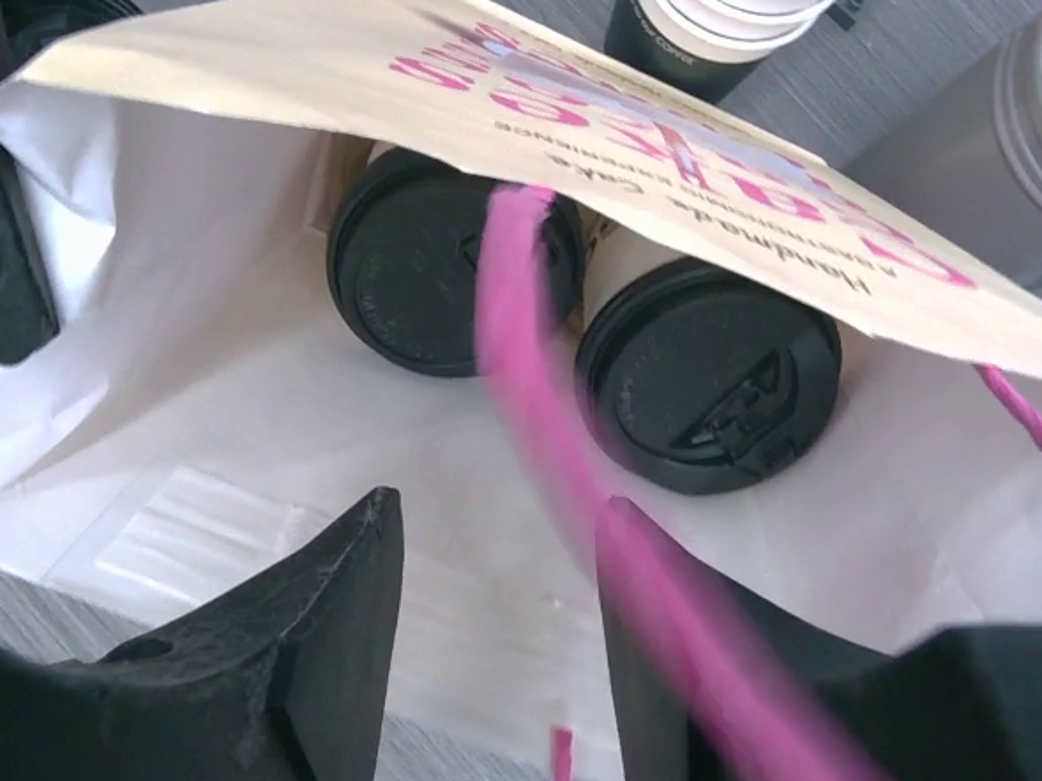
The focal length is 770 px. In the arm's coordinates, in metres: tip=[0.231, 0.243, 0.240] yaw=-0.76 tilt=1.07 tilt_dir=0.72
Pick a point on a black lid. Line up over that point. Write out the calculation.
Black lid: pixel (707, 361)
Where the gripper would land: (428, 542)
Gap right in the image ≈ 0.079 m
Gap up in the image ≈ 0.053 m
Image right, in the arm's axes = (cos(yaw), sin(yaw)) = (cos(-0.76), sin(-0.76)) = (0.725, -0.689)
Image up, in the arm's axes = (-sin(yaw), cos(yaw)) = (0.689, 0.725)
Move = gap right * image right + gap up * image up = 0.079 * (0.725, -0.689) + 0.053 * (0.689, 0.725) = (0.094, -0.016) m
New position = tip + move = (0.231, 0.243) + (0.094, -0.016) = (0.325, 0.227) m
Distance to move = sqrt(0.094^2 + (-0.016)^2) = 0.095 m
Lined up before the move (within 0.02 m)? 0.095 >= 0.02, so no
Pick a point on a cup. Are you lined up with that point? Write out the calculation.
Cup: pixel (702, 53)
Where the gripper would land: (428, 542)
Gap right in the image ≈ 0.106 m
Gap up in the image ≈ 0.201 m
Image right, in the arm's axes = (cos(yaw), sin(yaw)) = (cos(-0.76), sin(-0.76)) = (0.725, -0.689)
Image up, in the arm's axes = (-sin(yaw), cos(yaw)) = (0.689, 0.725)
Move = gap right * image right + gap up * image up = 0.106 * (0.725, -0.689) + 0.201 * (0.689, 0.725) = (0.215, 0.073) m
New position = tip + move = (0.231, 0.243) + (0.215, 0.073) = (0.446, 0.316) m
Distance to move = sqrt(0.215^2 + 0.073^2) = 0.227 m
Lined up (within 0.02 m)? 0.227 >= 0.02, so no
